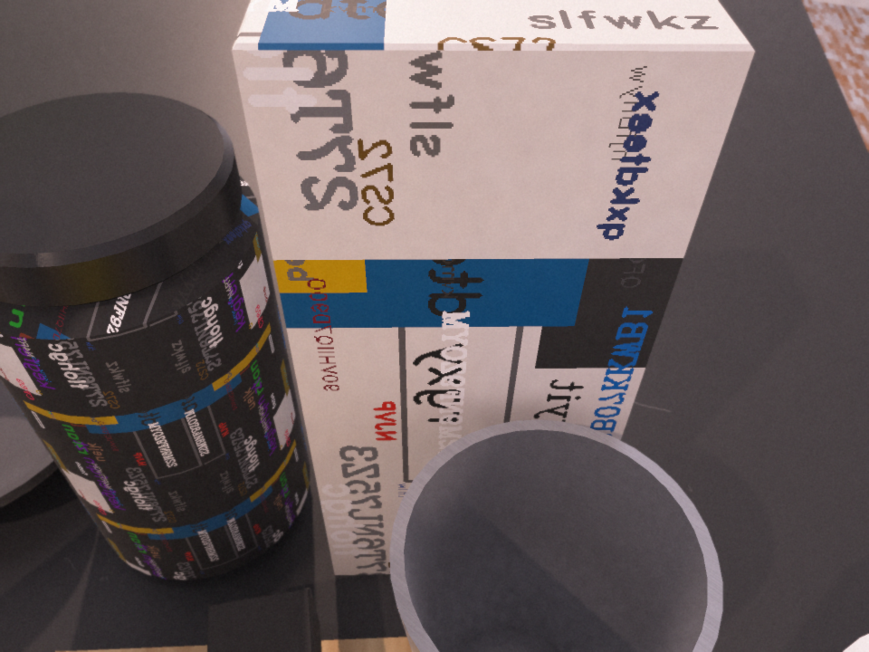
(1) The jar near (x=148, y=330) closer than 0.1 m to the lens? Reply YES or NO.
Solution: NO
(2) Taking the box near (x=473, y=215) as the closer one, how much farther is the spot at (x=113, y=614) in meters?
Solution: 0.101 m behind.
(3) Please report the distance between the lens and the spot at (x=632, y=203). [meters]
Solution: Roughly 0.137 m.
(4) Which is more close to camera, the spot at (x=284, y=19) or the spot at (x=839, y=318)?
Solution: It looks like the spot at (x=284, y=19) is nearer.
